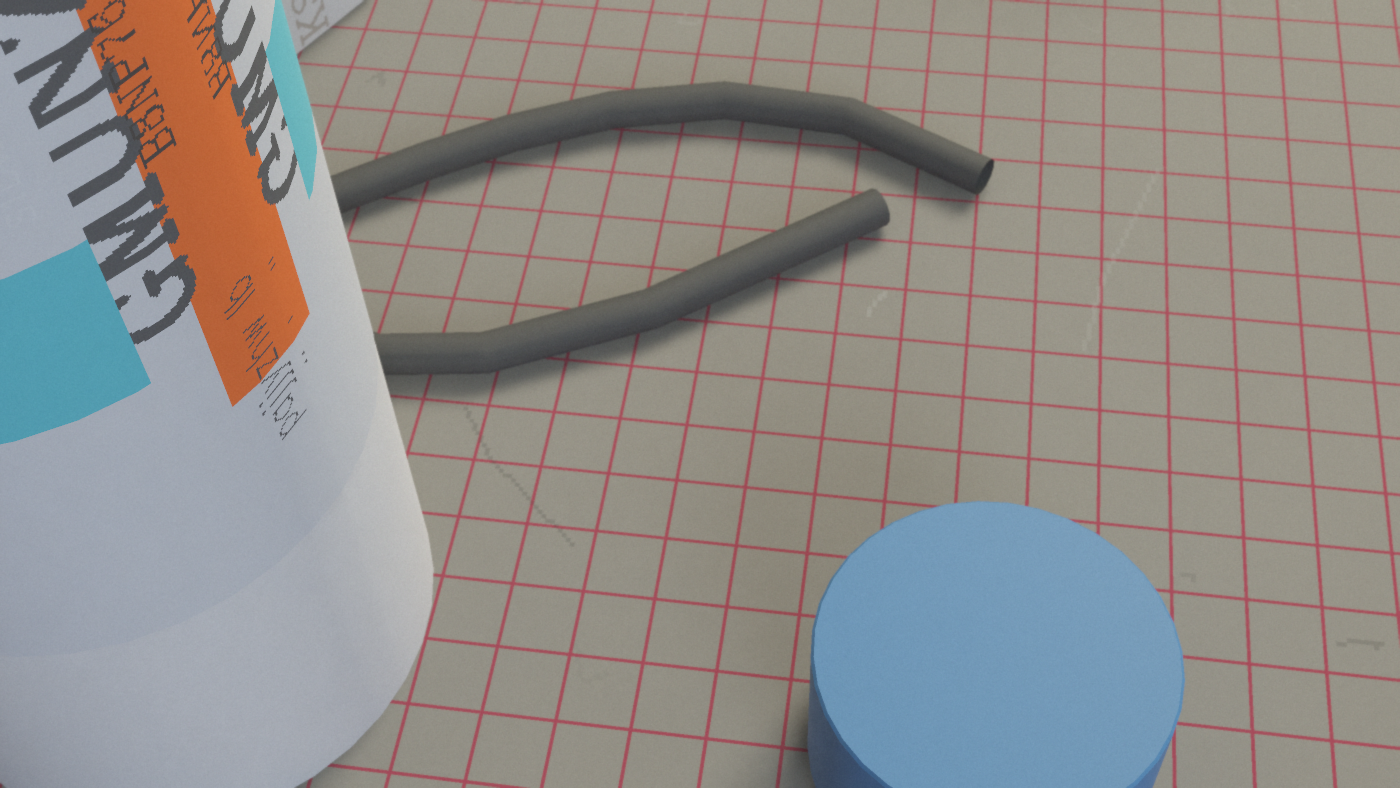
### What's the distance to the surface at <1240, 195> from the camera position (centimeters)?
25.8 centimeters, roughly.

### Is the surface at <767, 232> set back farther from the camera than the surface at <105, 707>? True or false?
True.

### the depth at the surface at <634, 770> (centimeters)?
I'd say 20.6 centimeters.

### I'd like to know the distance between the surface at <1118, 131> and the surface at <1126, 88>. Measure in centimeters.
Just about 0.9 centimeters.

